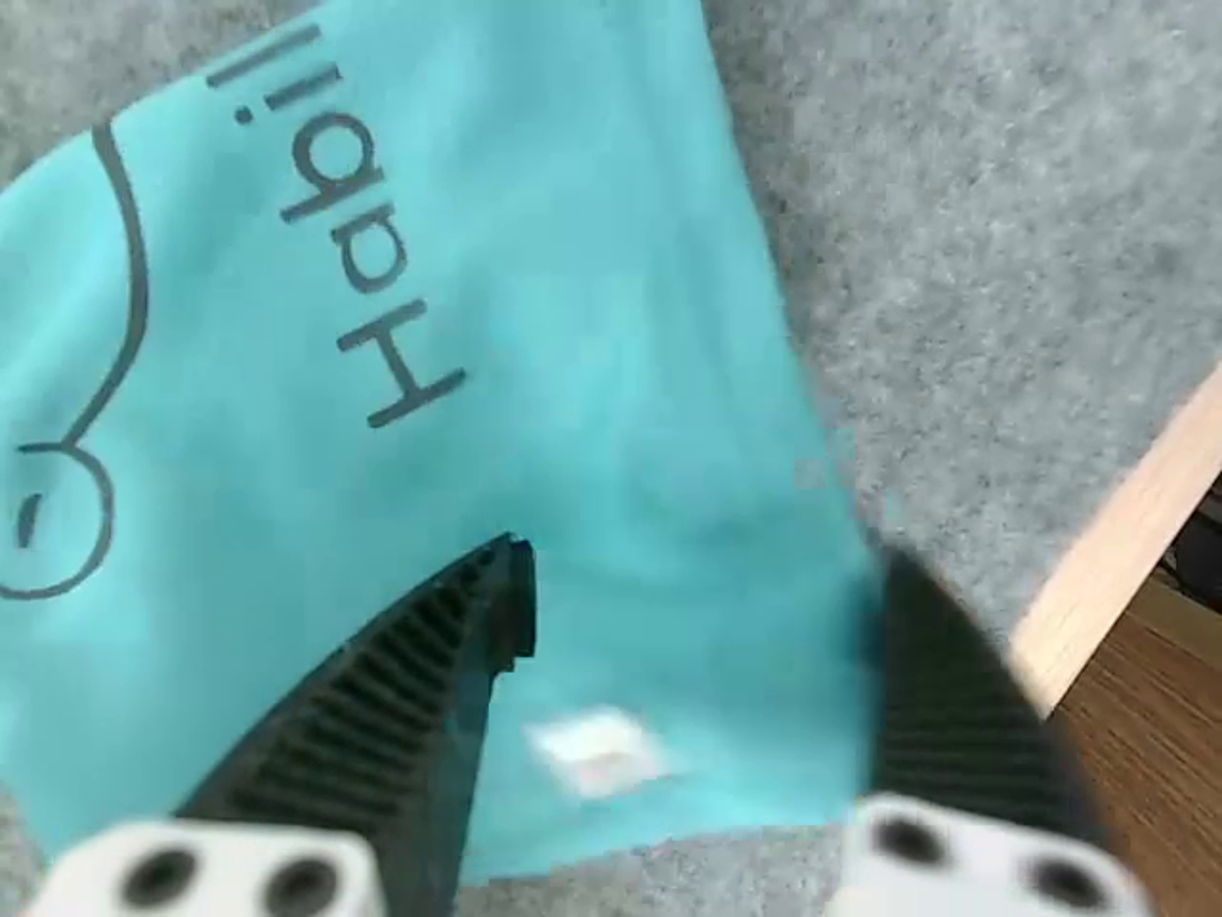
- depth of the teal shirt @ (480, 383): 0.14 meters
- true width of the small white tag @ (590, 749): 0.02 meters
- viewer distance to the small white tag @ (590, 749): 0.16 meters
